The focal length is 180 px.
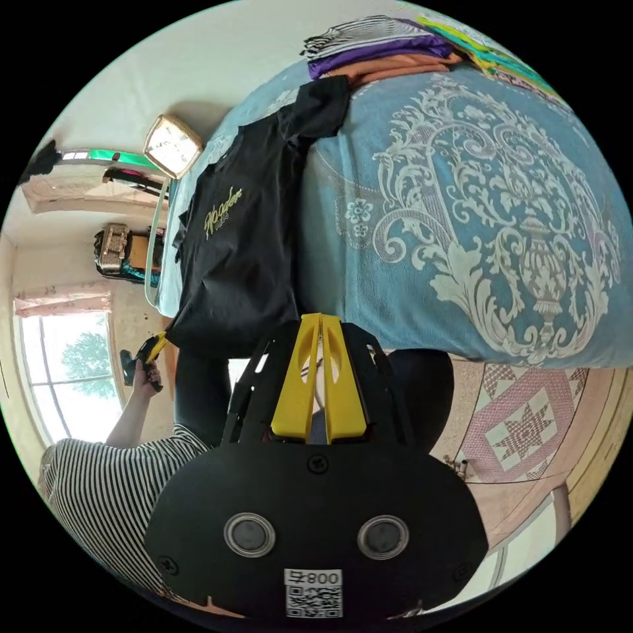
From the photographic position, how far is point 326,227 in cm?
27.3

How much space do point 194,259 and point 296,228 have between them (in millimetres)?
486

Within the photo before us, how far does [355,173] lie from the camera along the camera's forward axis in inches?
9.28

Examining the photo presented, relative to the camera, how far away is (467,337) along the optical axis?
176 millimetres

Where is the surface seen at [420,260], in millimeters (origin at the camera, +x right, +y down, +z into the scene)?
(123, -73, 197)

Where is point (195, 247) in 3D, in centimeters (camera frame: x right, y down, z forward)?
(-45.5, -26.9, 56.0)

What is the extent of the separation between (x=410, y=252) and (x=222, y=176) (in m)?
0.66

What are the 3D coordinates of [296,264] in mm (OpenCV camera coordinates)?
(-40, -98, 312)

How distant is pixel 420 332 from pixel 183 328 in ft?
2.08

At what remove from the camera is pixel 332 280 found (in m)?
0.27

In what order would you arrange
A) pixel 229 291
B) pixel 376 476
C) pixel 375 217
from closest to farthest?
pixel 376 476 → pixel 375 217 → pixel 229 291

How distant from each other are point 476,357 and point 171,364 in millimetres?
3831

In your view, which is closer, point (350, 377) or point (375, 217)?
point (350, 377)

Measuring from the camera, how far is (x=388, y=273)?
0.727 ft

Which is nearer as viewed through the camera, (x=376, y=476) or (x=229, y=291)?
(x=376, y=476)

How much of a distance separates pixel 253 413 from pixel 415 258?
22.8 cm

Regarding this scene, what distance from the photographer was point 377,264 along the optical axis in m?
0.23

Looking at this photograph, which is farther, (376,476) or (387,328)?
(387,328)

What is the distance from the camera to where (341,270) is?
261mm

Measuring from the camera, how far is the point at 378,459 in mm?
45

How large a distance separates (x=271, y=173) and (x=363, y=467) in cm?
48.4

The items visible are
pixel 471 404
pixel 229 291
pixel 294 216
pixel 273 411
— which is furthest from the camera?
pixel 471 404

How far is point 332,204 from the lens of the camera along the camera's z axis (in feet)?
0.87
